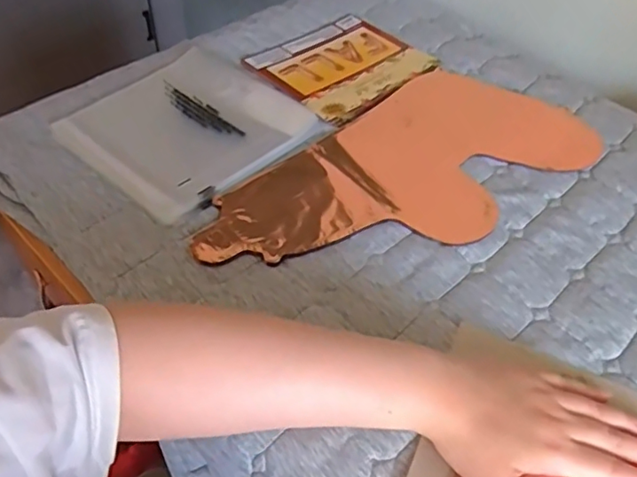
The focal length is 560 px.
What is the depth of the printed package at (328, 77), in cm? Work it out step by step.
Edge pixels: (243, 58), (437, 66)
Actual span ~ 24.7 cm
Span in pixels = sqrt((437 - 243)**2 + (66 - 58)**2) = 194 px
Depth = focal length * actual span / span in pixels = 560 * 24.7 / 194 = 71.3 cm
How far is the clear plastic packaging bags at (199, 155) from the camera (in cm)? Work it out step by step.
Edge pixels: (51, 128), (316, 118)
Actual span ~ 28.3 cm
Span in pixels = sqrt((316 - 51)**2 + (128 - 118)**2) = 265 px
Depth = focal length * actual span / span in pixels = 560 * 28.3 / 265 = 59.8 cm
